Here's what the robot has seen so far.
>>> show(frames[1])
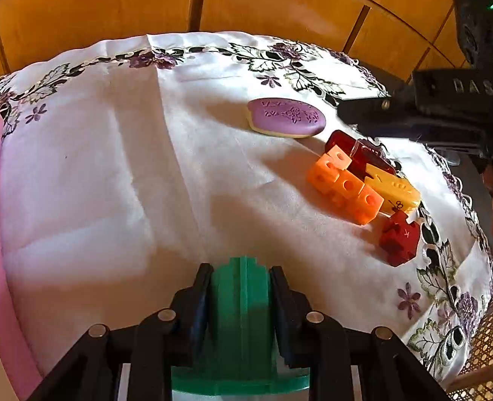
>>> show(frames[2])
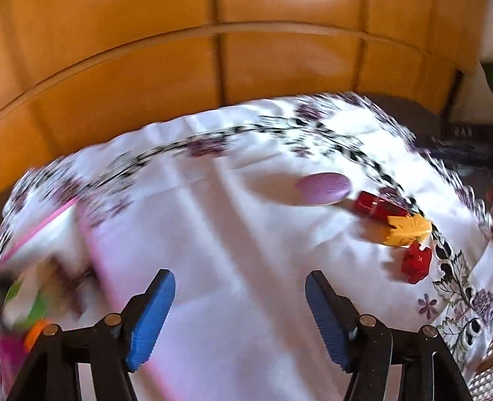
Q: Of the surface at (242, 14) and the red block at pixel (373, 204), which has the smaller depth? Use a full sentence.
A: Of the surface at (242, 14) and the red block at pixel (373, 204), nearest the camera position is the red block at pixel (373, 204).
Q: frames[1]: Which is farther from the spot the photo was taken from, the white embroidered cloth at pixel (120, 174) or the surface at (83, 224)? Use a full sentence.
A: Between the surface at (83, 224) and the white embroidered cloth at pixel (120, 174), the one that lies farther from the camera is the white embroidered cloth at pixel (120, 174).
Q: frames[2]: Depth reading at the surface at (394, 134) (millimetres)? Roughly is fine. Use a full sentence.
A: The surface at (394, 134) appears at a camera distance of 386 mm.
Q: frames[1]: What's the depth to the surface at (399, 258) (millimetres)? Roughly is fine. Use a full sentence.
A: The camera sees the surface at (399, 258) at a depth of 147 mm.
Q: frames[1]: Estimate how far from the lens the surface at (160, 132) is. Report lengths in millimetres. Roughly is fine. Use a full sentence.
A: The camera is separated from the surface at (160, 132) by 166 mm.
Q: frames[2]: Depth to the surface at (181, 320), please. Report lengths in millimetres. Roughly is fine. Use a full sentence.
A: Along the camera's viewing axis, the surface at (181, 320) is 176 mm out.
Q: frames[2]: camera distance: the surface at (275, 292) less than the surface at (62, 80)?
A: Yes
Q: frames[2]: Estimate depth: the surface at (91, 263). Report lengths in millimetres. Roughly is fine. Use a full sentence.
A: Looking through the camera, the surface at (91, 263) is about 183 mm away.
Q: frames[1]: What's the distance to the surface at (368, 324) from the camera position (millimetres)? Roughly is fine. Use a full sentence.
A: Measured from the camera, the surface at (368, 324) is 122 mm away.
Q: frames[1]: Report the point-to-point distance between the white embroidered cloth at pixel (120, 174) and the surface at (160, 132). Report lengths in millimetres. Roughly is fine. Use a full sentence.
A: The 3D distance between the white embroidered cloth at pixel (120, 174) and the surface at (160, 132) comes to 48 mm.
